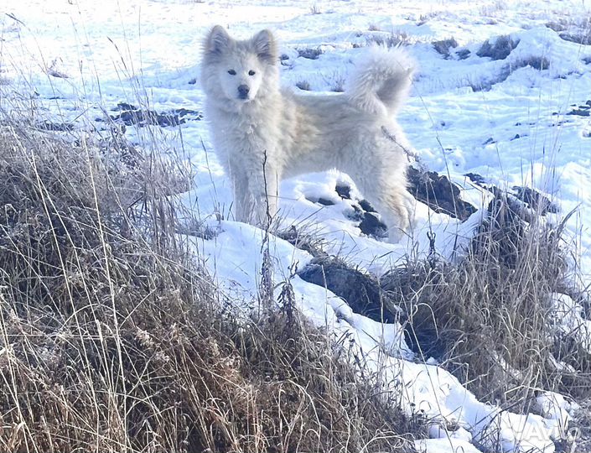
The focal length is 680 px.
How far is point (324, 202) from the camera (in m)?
5.164
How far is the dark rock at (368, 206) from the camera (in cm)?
529.7
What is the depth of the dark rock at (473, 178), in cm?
597.3
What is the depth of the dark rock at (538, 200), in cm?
423.4
